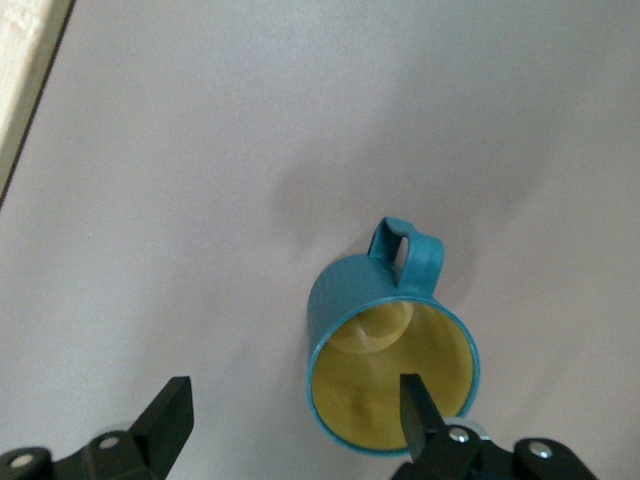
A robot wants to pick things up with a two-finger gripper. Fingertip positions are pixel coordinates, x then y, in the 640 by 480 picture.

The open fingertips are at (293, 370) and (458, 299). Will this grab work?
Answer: Yes

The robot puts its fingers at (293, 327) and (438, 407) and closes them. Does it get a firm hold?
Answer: Yes

